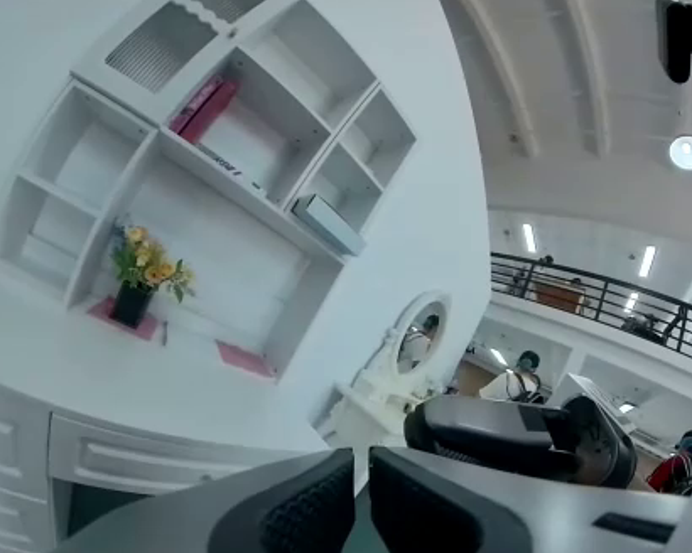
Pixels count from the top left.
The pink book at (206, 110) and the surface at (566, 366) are 4.62 meters apart.
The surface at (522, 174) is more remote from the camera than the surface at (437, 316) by 3.00 meters.
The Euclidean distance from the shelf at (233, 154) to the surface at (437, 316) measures 1.71 meters.
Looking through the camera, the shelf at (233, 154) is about 0.90 meters away.
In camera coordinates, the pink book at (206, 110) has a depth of 0.68 meters.
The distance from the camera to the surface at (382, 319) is 1.53 meters.
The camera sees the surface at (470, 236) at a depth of 1.98 meters.
